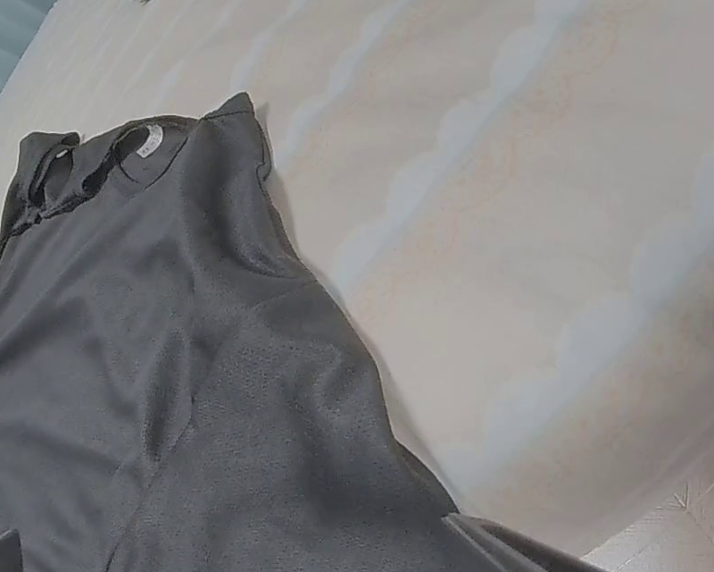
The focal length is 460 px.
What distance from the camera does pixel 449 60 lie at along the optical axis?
6.75 inches

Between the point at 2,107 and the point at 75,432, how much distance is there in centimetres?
104.2

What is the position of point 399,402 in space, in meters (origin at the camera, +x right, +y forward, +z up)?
(0.014, 0.141, -0.035)

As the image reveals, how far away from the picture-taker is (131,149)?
0.927ft

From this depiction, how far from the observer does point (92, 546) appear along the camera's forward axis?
174 mm

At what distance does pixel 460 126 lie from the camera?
0.160 meters

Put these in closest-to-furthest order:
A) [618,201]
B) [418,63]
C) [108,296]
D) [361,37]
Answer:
[618,201] → [418,63] → [361,37] → [108,296]

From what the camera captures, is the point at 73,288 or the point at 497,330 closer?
the point at 497,330

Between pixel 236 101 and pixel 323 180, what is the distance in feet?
0.235

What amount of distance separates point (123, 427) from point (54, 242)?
0.716ft

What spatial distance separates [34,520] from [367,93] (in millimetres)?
293

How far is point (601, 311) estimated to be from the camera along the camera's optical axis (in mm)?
124

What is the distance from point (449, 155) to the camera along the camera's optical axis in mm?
159

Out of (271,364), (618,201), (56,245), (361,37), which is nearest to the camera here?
(618,201)

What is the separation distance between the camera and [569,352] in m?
0.125

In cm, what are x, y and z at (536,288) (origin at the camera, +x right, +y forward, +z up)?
(5.1, 13.2, 0.0)

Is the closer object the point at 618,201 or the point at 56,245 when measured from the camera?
the point at 618,201

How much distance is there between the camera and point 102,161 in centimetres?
28.4

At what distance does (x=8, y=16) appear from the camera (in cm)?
105.7

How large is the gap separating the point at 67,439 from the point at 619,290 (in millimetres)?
261

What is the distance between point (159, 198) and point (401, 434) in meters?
0.176

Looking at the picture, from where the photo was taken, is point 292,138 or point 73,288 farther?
point 73,288

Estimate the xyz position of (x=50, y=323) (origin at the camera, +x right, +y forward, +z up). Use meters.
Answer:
(-0.209, 0.270, -0.025)
